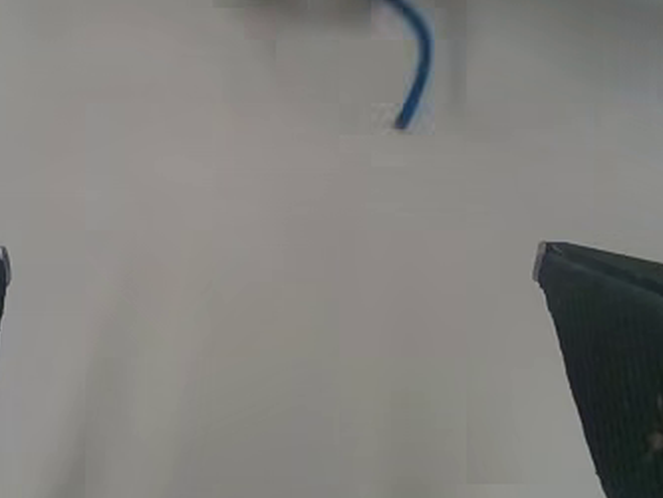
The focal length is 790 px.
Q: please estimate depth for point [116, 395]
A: 0.234 m
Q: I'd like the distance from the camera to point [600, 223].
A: 0.292 m
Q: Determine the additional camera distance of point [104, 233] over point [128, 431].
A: 0.060 m
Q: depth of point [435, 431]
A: 0.229 m
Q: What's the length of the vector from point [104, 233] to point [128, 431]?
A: 0.088 m
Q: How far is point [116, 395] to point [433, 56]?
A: 0.219 m
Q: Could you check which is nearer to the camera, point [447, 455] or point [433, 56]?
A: point [447, 455]
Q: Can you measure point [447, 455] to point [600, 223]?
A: 0.114 m
